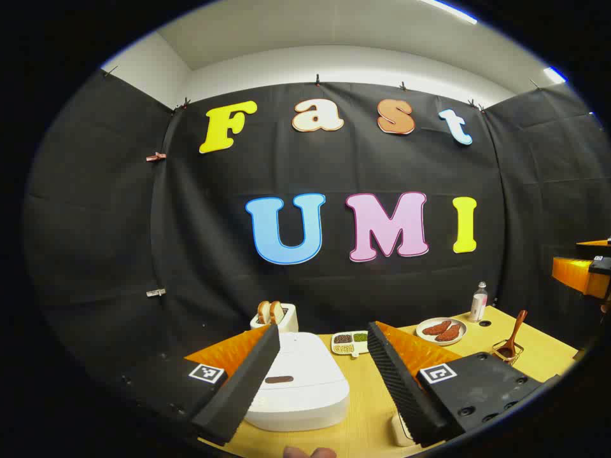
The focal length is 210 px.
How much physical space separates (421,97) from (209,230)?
129.8 cm

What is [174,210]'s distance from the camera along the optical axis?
2.702ft

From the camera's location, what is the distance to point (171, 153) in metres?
0.838

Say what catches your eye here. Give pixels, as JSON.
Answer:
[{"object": "toaster", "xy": [291, 320]}, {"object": "white rice cooker", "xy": [300, 381]}]

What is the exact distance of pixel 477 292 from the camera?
55.8cm

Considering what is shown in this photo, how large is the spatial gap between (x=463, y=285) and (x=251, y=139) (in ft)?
4.043

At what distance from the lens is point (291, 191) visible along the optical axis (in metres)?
0.805

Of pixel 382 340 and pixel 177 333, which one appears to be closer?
pixel 382 340

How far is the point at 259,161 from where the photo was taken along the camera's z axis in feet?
2.675

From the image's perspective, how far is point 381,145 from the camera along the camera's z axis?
75.9 cm

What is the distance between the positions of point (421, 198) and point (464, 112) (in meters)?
0.710

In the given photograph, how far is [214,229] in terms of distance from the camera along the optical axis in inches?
32.18

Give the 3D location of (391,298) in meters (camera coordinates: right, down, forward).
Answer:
(0.362, 0.333, 0.760)

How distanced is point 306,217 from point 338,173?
24.4 cm

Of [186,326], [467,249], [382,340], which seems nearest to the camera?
[382,340]

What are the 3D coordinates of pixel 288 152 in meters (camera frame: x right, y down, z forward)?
(-0.076, -0.367, 0.809)

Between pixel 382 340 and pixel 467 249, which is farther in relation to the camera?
pixel 467 249

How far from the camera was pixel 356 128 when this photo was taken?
0.777 metres
